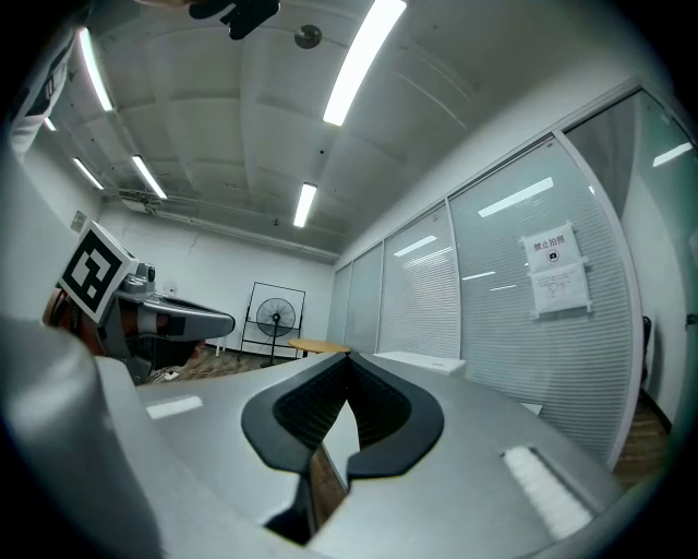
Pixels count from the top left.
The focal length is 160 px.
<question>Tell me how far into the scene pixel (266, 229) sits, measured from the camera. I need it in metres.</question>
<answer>3.87</answer>
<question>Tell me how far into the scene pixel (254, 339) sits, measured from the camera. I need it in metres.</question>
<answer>3.06</answer>
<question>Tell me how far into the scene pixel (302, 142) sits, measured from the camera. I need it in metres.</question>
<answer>2.20</answer>
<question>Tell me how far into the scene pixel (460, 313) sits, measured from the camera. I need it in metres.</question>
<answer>1.06</answer>
